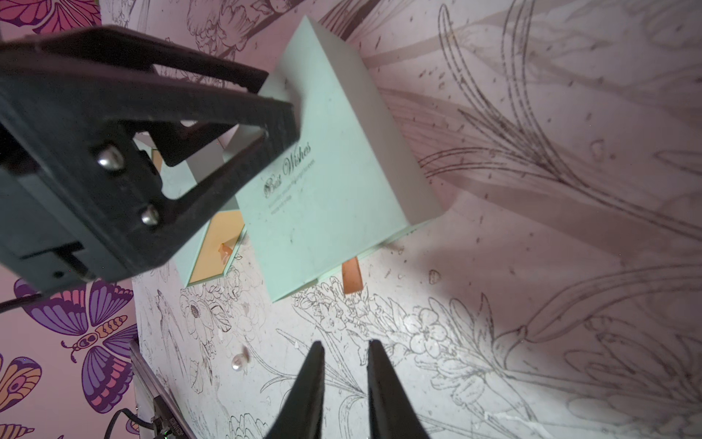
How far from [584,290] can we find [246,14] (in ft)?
0.800

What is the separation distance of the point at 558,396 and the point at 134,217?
0.161 metres

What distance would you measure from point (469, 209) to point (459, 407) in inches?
3.31

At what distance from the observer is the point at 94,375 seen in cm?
54.8

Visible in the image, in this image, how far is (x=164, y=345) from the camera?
407mm

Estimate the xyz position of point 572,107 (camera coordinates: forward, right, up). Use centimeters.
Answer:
(7.9, 7.3, 3.2)

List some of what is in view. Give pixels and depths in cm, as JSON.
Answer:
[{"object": "table", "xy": [493, 303], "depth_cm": 9.9}, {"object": "open drawer", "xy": [213, 247], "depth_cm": 19.9}, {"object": "mint jewelry box", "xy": [334, 171], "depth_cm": 9.8}]

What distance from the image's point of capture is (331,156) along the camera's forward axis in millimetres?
98

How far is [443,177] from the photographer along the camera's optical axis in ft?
0.350

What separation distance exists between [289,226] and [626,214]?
0.121 m

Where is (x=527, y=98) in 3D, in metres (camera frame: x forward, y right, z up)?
(0.086, 0.064, 0.038)

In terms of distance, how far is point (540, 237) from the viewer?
0.288 ft

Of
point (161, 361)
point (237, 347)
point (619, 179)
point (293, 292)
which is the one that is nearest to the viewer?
point (619, 179)

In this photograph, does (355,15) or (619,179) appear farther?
(355,15)

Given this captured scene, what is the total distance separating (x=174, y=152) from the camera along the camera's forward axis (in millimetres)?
150

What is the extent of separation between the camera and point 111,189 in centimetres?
7.7

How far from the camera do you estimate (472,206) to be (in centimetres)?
10.1

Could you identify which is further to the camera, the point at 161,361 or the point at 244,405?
the point at 161,361
